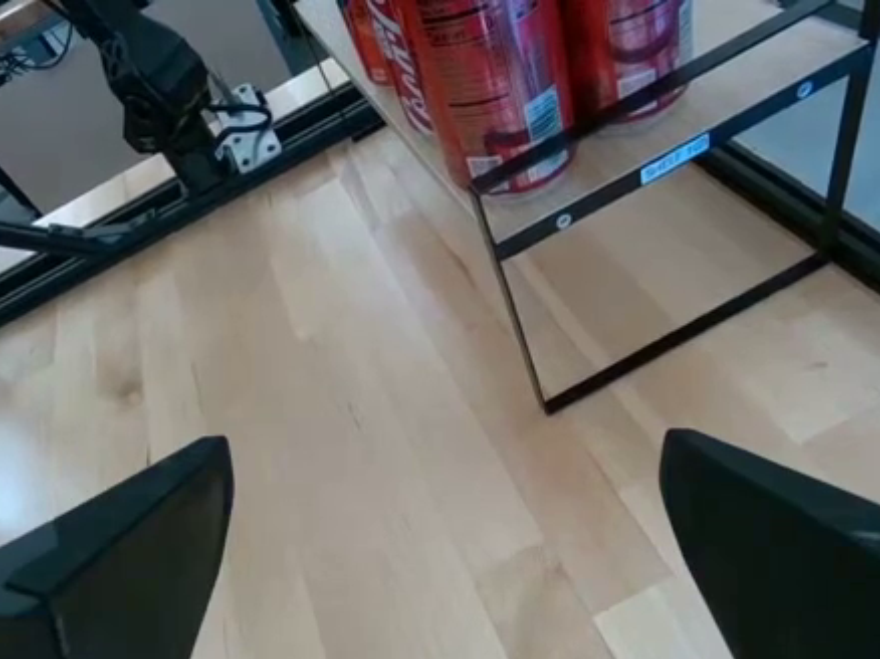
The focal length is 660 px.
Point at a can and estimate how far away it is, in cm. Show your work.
Position in the image: (489, 41)
Endpoints: (428, 94), (564, 51)
Size in the image = sqrt((564 - 428)^2 + (94 - 51)^2) = 143 px
Physical size ≈ 5.9 cm
Depth = focal length * physical size / size in the image = 660 * 5.9 / 143 = 27.2 cm
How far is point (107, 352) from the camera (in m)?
0.62
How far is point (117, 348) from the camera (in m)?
0.62
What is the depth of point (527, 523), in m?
0.37
